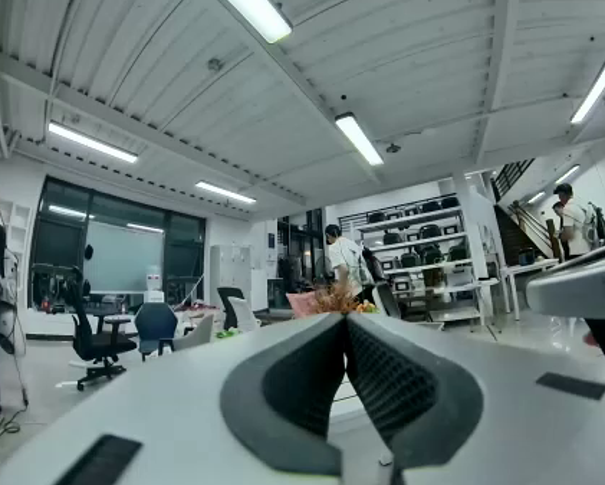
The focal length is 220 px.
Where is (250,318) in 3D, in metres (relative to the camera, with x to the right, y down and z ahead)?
(-0.499, 0.730, 2.078)

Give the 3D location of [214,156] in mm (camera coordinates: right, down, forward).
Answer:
(-1348, -1250, 3040)

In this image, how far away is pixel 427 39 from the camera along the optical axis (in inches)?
45.37

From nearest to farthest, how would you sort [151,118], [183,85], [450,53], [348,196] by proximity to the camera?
[450,53] < [183,85] < [151,118] < [348,196]

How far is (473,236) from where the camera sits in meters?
2.872

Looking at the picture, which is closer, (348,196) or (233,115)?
(233,115)

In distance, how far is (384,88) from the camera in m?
1.782

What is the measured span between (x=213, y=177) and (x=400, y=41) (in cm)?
349.3

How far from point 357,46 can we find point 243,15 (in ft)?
3.308

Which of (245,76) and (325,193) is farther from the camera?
(325,193)

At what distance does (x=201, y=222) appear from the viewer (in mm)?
4886

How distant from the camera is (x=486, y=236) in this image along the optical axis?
4.224m

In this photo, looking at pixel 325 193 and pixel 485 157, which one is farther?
pixel 325 193

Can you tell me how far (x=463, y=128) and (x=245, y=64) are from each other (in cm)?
297.4

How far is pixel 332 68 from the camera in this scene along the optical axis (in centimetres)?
158.6

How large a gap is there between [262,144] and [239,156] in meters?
0.470

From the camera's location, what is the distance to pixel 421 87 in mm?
1696

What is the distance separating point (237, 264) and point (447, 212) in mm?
4300

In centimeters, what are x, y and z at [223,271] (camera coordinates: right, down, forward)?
(-166.4, 62.2, 459.1)

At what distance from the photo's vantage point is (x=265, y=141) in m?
2.755

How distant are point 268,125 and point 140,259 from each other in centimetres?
350.4

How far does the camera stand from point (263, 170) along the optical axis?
354.0cm

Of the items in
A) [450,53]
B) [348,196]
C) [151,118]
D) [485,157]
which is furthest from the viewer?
[348,196]
